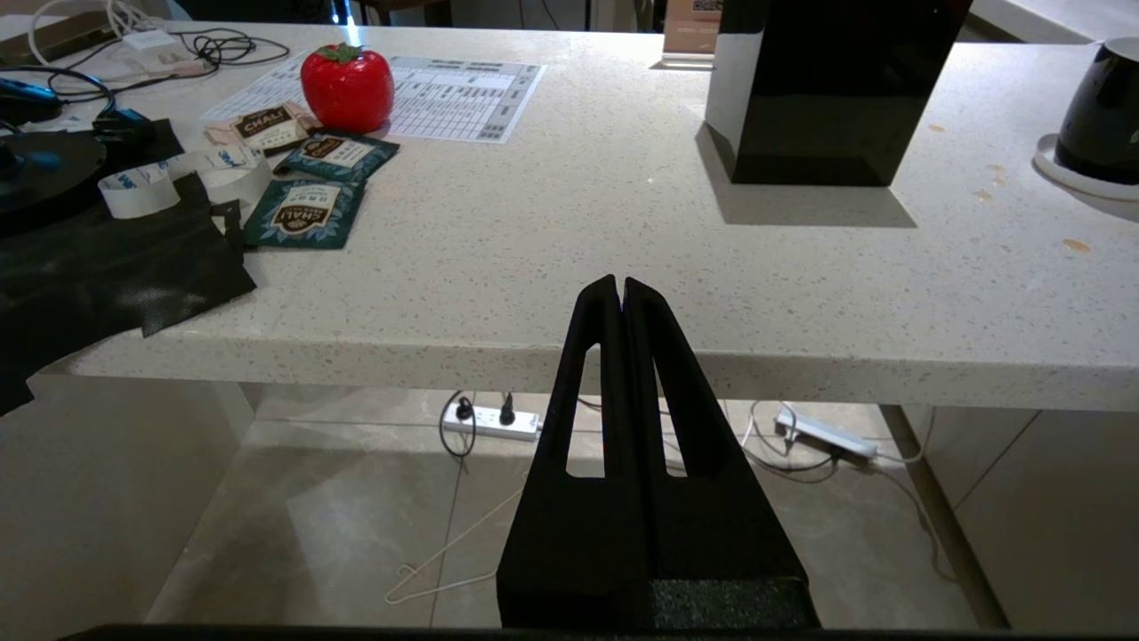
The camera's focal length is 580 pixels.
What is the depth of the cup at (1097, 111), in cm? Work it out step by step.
True span ≈ 9.5 cm
Endpoints: (1097, 55), (1097, 178)
Span in pixels = 178 − 55 = 123 px
Distance = focal length × true span / span in pixels = 580 × 9.5 / 123 = 44.8 cm
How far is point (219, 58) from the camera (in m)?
0.676
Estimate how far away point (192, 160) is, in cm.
47.1
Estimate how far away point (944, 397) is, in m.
0.352
